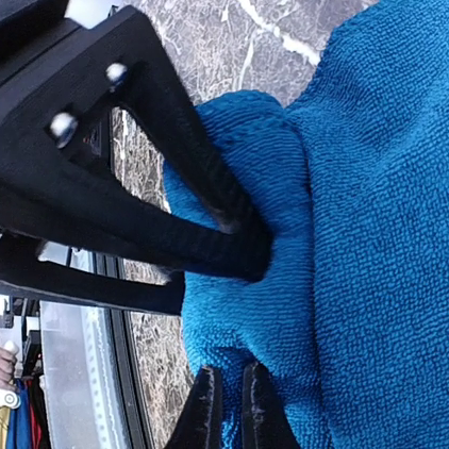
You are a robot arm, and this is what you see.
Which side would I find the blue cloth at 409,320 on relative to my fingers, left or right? right
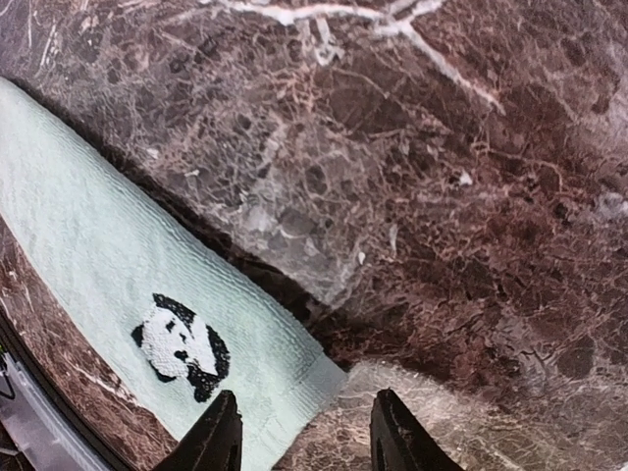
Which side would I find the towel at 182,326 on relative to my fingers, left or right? left
